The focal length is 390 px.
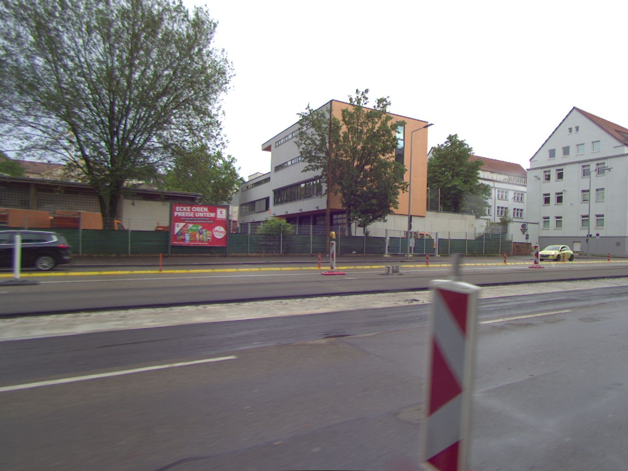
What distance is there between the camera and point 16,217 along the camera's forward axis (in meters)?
25.7

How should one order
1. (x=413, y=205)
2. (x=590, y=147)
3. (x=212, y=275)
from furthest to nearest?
(x=590, y=147) > (x=413, y=205) > (x=212, y=275)

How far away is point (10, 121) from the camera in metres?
17.7

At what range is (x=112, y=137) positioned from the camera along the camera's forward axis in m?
25.1

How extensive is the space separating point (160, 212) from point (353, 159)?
18.7 metres

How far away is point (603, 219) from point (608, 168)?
23.7ft

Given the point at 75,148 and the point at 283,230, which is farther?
the point at 283,230

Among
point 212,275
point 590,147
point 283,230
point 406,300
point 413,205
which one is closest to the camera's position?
point 406,300

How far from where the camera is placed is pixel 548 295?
34.2ft

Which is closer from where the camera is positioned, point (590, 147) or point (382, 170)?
point (382, 170)

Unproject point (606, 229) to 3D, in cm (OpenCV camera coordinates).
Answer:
(4305, -89, 5548)

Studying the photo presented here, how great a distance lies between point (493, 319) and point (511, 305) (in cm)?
222

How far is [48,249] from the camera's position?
16638 mm

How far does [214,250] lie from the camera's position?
26514 mm

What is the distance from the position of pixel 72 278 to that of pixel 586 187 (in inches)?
2669

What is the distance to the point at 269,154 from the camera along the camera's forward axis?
169ft

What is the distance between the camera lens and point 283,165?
4717cm

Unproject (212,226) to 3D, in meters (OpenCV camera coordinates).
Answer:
(-6.76, -0.57, 26.07)

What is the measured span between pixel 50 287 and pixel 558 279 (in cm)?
1652

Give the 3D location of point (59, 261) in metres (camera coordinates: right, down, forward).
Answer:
(-10.87, 1.07, 16.89)

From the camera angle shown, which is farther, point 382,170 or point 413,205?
point 413,205

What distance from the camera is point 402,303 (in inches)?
349

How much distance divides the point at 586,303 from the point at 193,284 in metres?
9.85
